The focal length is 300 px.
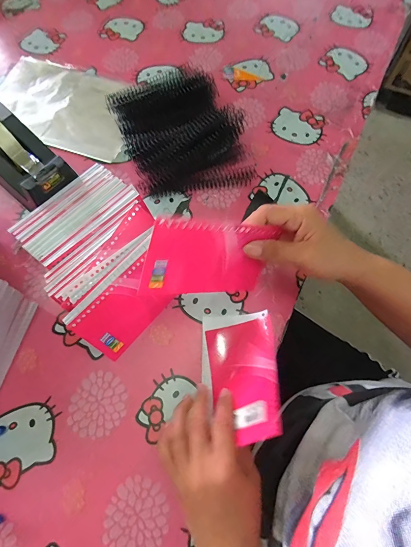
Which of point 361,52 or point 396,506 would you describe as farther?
point 361,52

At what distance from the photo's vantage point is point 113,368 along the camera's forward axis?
1.132 ft

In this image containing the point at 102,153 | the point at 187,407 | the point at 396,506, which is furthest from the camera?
the point at 102,153

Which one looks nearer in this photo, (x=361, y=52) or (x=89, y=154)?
(x=89, y=154)

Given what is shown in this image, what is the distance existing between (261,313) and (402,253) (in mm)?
1298

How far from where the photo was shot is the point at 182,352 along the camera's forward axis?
35.4 centimetres

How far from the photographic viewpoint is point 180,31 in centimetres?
57.6

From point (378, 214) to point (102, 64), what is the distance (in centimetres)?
129.6

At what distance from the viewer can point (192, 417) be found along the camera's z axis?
282 millimetres

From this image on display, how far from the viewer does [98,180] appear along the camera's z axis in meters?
0.36

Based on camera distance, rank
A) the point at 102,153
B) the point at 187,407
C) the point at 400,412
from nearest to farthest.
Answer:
the point at 400,412 → the point at 187,407 → the point at 102,153

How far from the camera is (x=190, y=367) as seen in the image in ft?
1.14

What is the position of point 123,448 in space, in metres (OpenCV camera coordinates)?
(-0.087, 0.185, 0.316)

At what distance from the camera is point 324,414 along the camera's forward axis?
303 mm

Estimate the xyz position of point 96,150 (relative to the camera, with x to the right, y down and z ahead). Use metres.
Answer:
(-0.170, -0.192, 0.467)

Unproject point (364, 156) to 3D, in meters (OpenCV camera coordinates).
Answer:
(0.801, -0.588, 1.503)

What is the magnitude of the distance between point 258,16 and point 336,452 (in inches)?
29.46

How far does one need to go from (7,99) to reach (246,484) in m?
0.64

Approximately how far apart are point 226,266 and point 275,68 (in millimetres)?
446

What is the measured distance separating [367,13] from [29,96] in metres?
0.67

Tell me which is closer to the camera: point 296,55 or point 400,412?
point 400,412

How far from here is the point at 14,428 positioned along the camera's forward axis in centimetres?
32.2

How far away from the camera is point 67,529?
0.29 m
